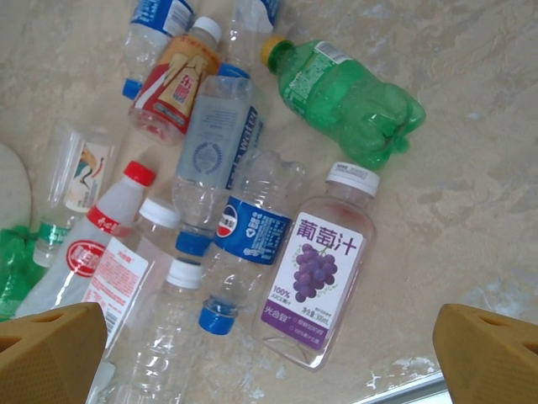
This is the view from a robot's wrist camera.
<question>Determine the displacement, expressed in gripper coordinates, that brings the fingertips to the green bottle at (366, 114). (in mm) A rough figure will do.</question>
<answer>right: 67 / up: 22 / forward: 166</answer>
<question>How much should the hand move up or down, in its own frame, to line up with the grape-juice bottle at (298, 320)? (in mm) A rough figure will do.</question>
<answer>down: 123</answer>
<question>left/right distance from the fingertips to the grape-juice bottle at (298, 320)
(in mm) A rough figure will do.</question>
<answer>right: 22</answer>
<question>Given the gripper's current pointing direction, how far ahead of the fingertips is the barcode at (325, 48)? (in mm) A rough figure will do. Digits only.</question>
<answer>220</answer>
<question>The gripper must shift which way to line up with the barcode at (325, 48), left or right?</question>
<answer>right</answer>
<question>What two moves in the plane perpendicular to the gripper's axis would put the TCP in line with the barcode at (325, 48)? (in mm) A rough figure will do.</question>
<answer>right: 43 / up: 62</answer>
